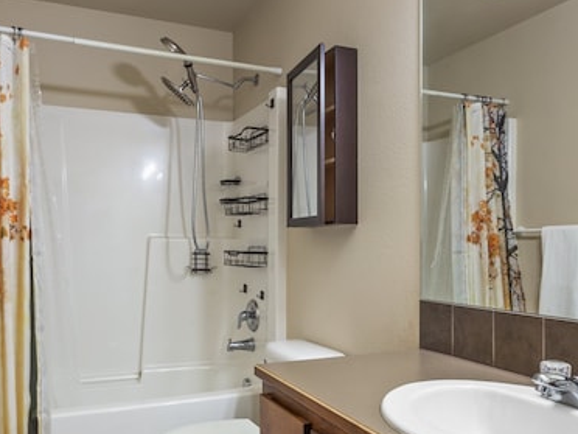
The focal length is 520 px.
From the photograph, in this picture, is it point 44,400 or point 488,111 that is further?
point 44,400

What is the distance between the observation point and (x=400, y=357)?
4.76 feet

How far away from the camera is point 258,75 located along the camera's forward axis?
9.70ft

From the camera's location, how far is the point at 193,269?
3147 mm

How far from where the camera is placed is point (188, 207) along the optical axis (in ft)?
10.6

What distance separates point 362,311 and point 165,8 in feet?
7.11

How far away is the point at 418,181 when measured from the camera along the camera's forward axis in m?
1.65

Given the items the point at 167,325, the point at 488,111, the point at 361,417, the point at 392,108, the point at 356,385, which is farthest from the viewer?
the point at 167,325

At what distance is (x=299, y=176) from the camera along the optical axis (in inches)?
89.4

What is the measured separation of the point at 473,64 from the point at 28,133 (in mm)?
1695

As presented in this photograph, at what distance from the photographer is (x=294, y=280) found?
246 cm

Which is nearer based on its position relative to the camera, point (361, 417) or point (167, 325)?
point (361, 417)

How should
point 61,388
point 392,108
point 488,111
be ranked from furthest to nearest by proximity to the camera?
point 61,388, point 392,108, point 488,111

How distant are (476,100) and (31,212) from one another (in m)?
1.71

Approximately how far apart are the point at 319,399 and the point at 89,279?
2.25 m

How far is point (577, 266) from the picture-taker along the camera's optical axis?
115 centimetres

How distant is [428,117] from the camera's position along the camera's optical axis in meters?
1.62

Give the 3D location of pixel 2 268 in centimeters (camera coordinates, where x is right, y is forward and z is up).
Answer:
(-112, 201, -20)

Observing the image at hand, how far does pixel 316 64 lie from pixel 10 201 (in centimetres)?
131

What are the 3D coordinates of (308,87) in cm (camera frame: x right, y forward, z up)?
(8, 221, 53)

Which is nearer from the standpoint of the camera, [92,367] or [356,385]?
[356,385]

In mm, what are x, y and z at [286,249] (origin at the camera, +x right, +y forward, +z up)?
(-12, 2542, -162)

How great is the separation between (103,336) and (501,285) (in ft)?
7.56
